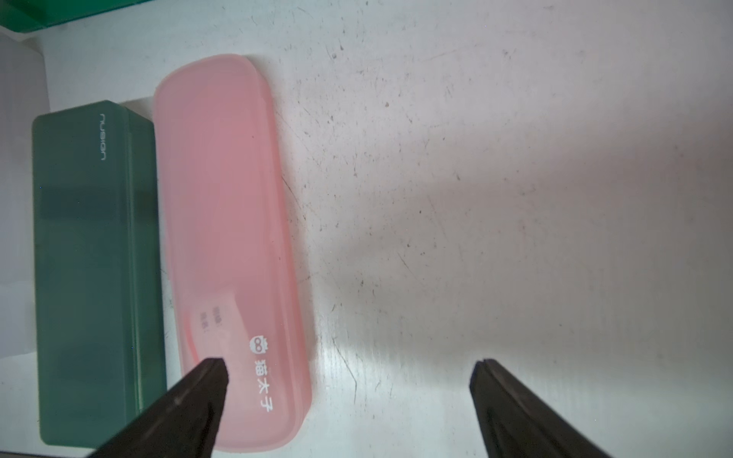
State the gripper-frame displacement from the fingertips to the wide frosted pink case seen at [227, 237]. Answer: Left by 8.1 cm / up by 1.4 cm / forward by 7.5 cm
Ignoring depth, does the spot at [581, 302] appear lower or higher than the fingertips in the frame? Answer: Higher
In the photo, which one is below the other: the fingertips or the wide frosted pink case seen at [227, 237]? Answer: The fingertips
